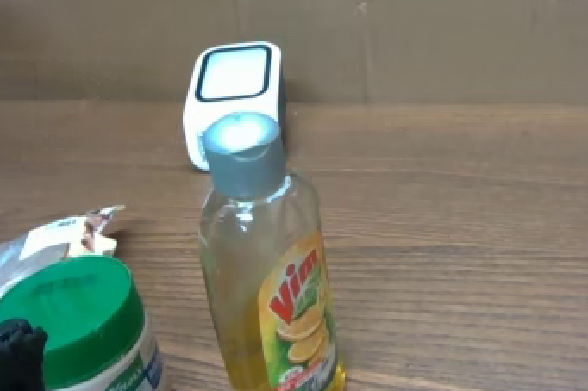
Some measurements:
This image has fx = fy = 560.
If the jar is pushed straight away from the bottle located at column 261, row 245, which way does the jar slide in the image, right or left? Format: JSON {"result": "left"}
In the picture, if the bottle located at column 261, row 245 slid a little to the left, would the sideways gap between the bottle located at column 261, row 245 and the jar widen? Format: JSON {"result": "no"}
